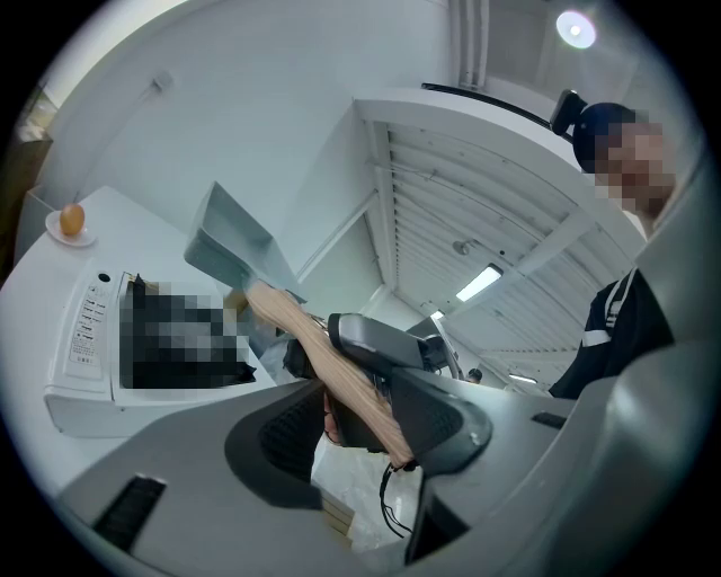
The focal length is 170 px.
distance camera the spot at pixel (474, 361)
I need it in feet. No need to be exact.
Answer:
About 15 feet.
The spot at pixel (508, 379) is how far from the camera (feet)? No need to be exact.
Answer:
About 14 feet.
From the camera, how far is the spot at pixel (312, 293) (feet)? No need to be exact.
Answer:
About 9 feet.
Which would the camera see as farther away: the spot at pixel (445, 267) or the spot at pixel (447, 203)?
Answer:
The spot at pixel (445, 267).
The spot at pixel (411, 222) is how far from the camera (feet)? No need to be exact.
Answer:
About 8 feet.
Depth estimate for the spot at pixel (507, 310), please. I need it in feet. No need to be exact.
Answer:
About 8 feet.
